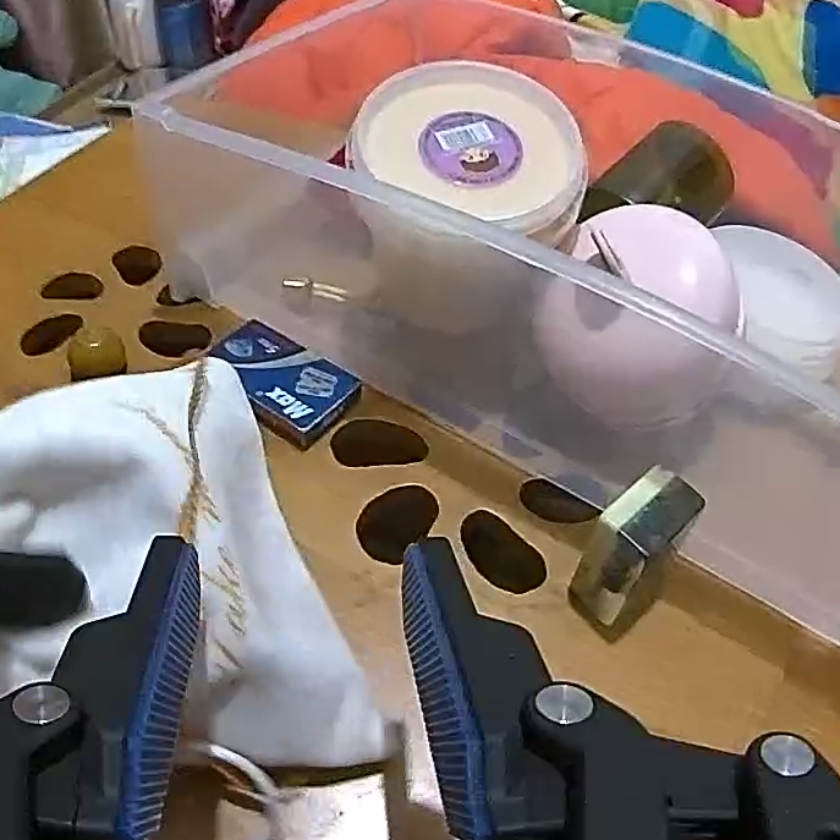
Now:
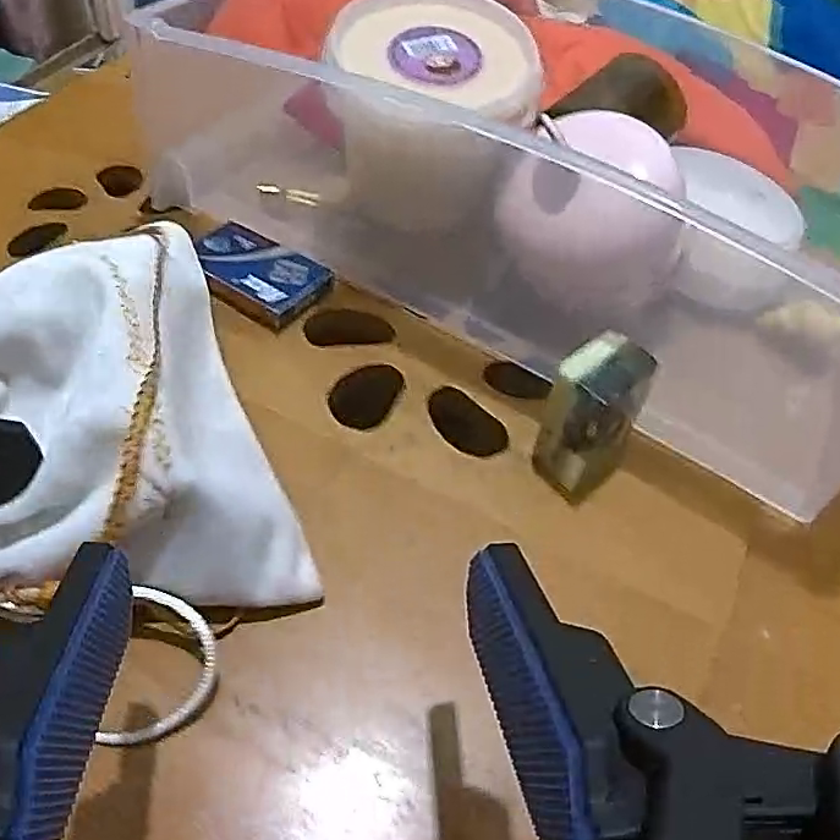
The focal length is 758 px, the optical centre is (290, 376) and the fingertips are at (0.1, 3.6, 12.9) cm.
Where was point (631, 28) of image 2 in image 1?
[673, 89]
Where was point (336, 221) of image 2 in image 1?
[363, 319]
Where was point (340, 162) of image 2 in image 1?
[365, 247]
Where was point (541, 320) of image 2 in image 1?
[578, 434]
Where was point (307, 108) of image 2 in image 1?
[333, 211]
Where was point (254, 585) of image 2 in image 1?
[324, 746]
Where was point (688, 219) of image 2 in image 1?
[733, 356]
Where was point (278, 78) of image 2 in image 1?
[303, 179]
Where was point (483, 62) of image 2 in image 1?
[522, 156]
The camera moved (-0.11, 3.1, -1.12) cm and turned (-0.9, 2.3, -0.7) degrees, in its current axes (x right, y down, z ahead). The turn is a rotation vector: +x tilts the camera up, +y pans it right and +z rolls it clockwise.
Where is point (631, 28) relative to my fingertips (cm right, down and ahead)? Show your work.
Same point in image 1: (673, 89)
Lens distortion: too large to triangulate
Depth ≈ 26.5 cm
Right of the camera ≈ 14.0 cm
Down from the camera ≈ -14.3 cm
Offset = (right, down, depth) − fingertips = (14.0, -14.3, 26.5) − (0.1, 3.6, 12.9) = (13.9, -17.9, 13.6) cm
Would the fingertips close on that exact spot? no
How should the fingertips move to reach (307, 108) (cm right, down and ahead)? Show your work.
Same point in image 1: (333, 211)
Lens distortion: too large to triangulate
Depth ≈ 20.5 cm
Right of the camera ≈ 0.5 cm
Down from the camera ≈ -7.6 cm
Offset = (right, down, depth) − fingertips = (0.5, -7.6, 20.5) − (0.1, 3.6, 12.9) = (0.4, -11.2, 7.6) cm
Would the fingertips close on that exact spot? no
